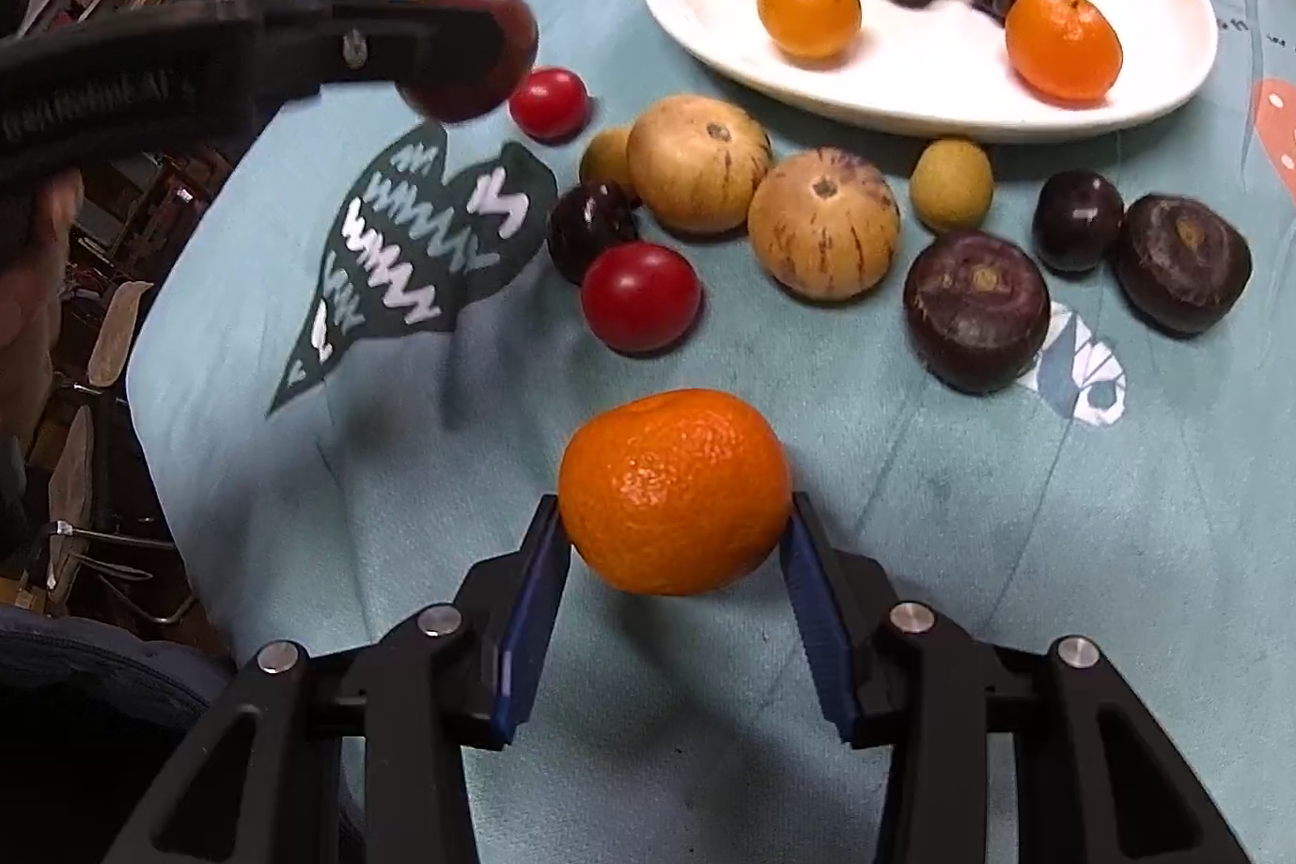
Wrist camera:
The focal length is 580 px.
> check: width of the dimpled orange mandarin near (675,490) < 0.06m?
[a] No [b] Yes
b
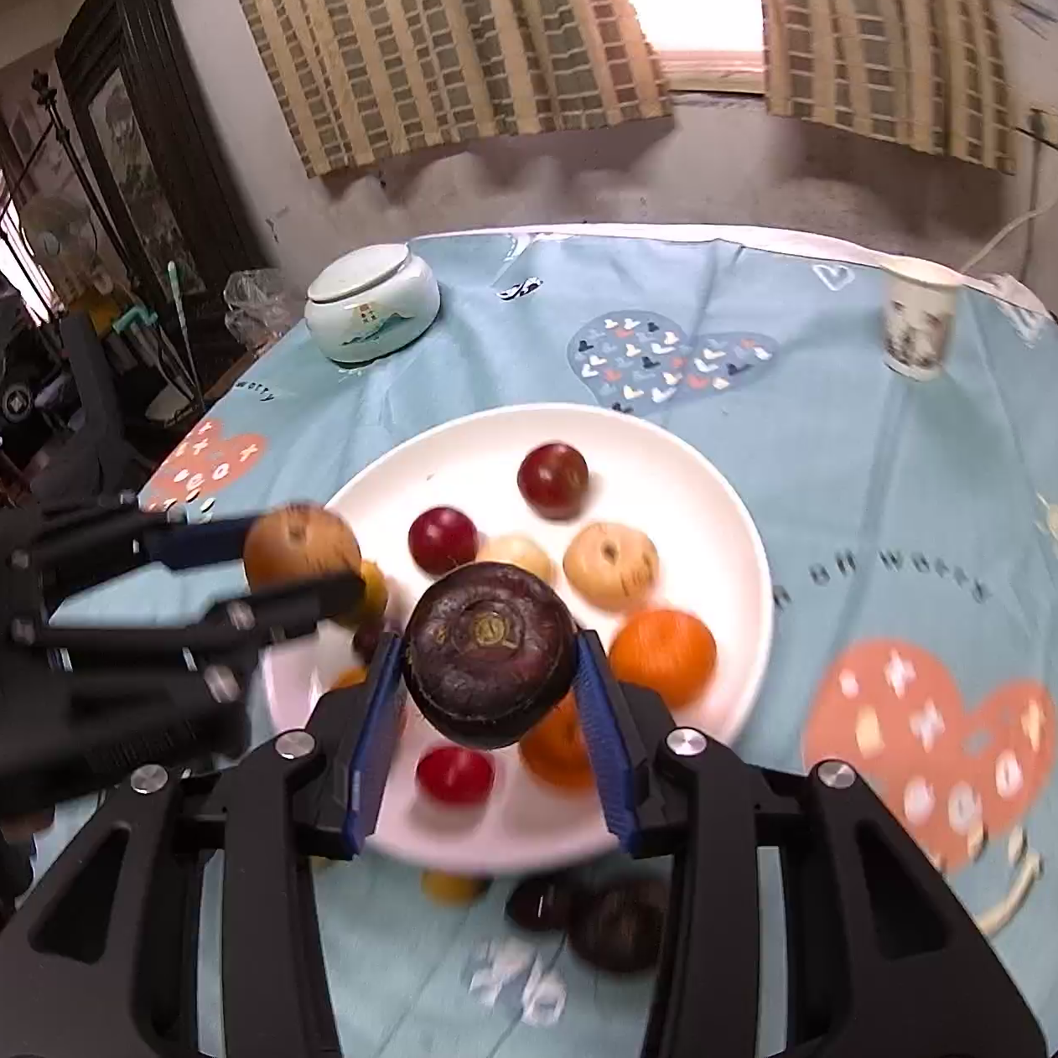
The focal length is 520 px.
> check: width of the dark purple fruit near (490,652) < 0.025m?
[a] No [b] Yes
a
